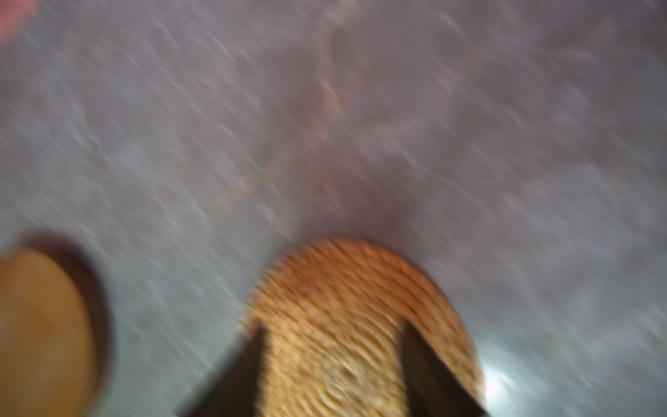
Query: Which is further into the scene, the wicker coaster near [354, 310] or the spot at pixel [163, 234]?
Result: spot at pixel [163, 234]
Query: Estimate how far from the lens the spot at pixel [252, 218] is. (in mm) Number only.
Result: 122
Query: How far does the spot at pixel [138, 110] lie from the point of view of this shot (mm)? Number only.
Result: 139
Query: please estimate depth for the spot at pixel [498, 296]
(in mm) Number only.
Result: 97
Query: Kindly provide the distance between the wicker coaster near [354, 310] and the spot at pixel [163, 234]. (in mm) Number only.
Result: 114
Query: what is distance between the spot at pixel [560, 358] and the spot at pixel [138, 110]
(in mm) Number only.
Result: 237
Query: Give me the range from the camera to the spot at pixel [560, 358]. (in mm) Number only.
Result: 92
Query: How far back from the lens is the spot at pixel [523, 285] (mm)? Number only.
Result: 95
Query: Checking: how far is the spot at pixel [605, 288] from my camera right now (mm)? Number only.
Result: 90
